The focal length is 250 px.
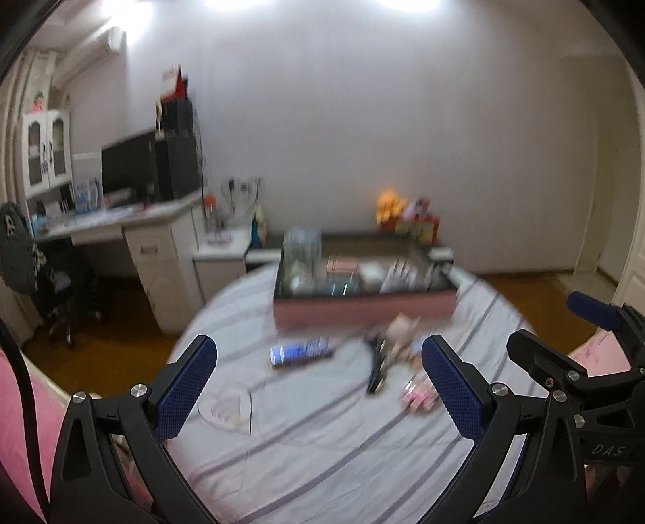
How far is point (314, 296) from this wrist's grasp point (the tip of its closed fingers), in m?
0.186

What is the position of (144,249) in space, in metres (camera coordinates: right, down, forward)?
(-0.827, -0.076, 0.985)

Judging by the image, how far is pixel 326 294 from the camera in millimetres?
318

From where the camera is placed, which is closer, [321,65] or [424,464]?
[424,464]

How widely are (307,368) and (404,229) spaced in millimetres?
1212

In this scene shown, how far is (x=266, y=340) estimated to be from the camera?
31.3 centimetres

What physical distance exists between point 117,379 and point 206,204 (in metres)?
1.112

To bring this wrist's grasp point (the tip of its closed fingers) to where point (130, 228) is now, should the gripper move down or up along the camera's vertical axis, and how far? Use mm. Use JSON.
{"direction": "up", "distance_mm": 212}

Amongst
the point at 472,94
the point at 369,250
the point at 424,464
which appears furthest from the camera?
the point at 472,94

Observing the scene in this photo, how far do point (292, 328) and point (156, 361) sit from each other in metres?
1.160

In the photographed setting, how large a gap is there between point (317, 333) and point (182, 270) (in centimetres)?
100.0

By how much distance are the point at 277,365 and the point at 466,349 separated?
0.816 ft

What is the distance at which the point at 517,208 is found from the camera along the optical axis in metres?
1.474

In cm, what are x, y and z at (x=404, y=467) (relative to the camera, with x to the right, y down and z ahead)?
(7.8, 17.9, 15.5)

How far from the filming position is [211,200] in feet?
4.311

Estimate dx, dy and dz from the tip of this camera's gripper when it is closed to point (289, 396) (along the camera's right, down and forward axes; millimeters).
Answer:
(-28, 104, 104)

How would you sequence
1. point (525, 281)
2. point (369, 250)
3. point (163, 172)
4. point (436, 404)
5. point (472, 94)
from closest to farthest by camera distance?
point (436, 404) → point (369, 250) → point (163, 172) → point (472, 94) → point (525, 281)

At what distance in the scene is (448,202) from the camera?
1468mm

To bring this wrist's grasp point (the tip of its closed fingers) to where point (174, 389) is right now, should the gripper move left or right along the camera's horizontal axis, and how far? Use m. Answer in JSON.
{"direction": "left", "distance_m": 0.048}

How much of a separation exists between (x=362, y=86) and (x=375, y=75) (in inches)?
4.72

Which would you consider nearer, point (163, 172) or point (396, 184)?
point (163, 172)

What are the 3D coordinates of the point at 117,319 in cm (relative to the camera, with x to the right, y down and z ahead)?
(-137.8, 37.8, 128.3)

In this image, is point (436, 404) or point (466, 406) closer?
point (466, 406)

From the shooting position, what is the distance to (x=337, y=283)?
400 mm

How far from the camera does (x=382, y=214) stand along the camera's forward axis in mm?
1339

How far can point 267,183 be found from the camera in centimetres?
139.9

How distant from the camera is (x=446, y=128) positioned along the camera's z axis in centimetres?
124.5
